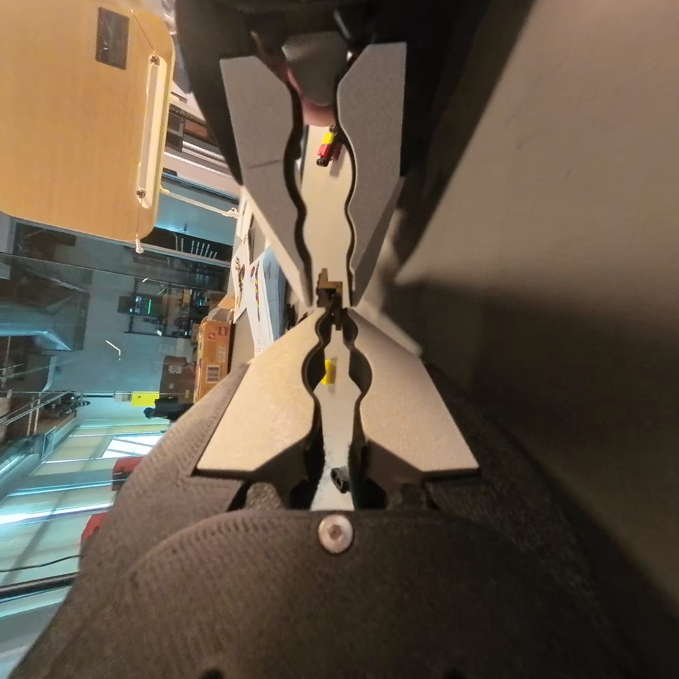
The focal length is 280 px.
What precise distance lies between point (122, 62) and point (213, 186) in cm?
399.7

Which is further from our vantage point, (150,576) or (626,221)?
(626,221)

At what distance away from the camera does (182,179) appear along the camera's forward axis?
12.116 feet

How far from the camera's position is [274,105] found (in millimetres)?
109

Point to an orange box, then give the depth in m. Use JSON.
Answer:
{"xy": [216, 349], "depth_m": 0.510}

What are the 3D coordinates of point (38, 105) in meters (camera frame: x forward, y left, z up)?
(0.418, 0.442, 0.343)

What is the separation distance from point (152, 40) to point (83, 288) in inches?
223.21

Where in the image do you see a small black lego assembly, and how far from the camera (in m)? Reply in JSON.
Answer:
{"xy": [329, 290], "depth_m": 0.150}

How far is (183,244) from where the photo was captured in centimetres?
462.5

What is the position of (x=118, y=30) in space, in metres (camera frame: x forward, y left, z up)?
(0.419, 0.325, 0.454)

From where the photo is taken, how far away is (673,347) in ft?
0.200

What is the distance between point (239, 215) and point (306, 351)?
56.6cm

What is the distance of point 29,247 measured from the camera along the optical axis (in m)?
3.342

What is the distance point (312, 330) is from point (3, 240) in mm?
4213

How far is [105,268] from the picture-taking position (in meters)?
4.336

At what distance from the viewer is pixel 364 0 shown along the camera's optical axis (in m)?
0.095

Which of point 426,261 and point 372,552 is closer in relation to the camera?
point 372,552

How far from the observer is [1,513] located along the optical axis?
3.891 metres

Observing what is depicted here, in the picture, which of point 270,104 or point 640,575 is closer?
point 640,575

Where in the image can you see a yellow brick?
[329,371]
